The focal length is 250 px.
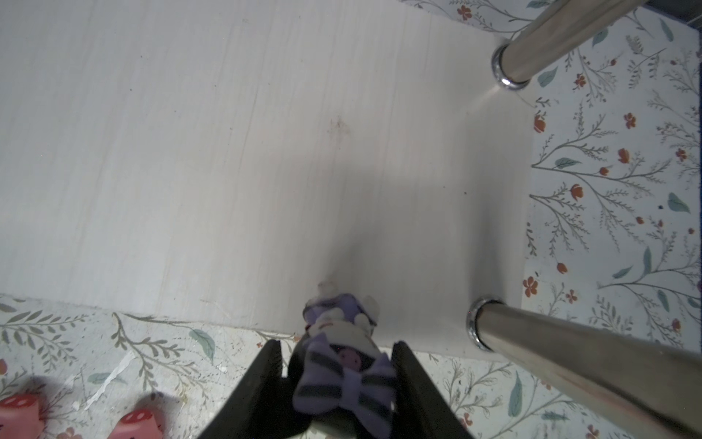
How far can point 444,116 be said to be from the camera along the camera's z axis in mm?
155

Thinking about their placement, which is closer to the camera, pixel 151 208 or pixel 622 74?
pixel 151 208

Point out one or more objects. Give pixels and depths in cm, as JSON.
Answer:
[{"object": "lavender toy", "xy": [342, 375], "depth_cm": 7.1}]

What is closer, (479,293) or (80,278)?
(80,278)

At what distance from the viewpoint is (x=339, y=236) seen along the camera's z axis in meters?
0.138

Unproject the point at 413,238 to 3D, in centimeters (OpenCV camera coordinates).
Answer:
(4.4, 1.4, 14.5)

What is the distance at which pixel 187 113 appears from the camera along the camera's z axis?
0.427ft

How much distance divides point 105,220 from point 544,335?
0.209m

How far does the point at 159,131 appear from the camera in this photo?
127mm

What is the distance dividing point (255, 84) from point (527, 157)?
0.176 m

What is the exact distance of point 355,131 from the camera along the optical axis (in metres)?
0.145

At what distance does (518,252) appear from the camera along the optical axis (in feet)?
0.509

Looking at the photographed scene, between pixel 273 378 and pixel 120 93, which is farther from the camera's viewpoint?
pixel 120 93

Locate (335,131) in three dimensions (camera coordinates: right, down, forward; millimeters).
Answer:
(-2, -44, 143)

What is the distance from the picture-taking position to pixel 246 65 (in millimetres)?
138

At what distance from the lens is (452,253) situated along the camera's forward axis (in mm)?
148

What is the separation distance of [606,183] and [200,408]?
0.414 metres

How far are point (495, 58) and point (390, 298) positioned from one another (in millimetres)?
162
